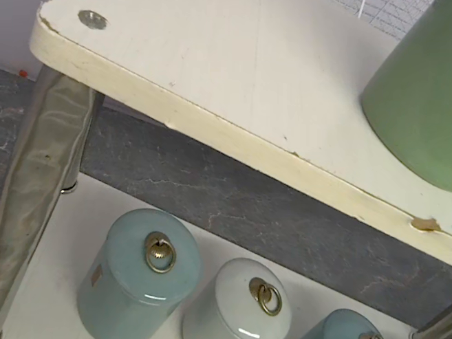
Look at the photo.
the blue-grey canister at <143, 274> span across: 0.072 meters
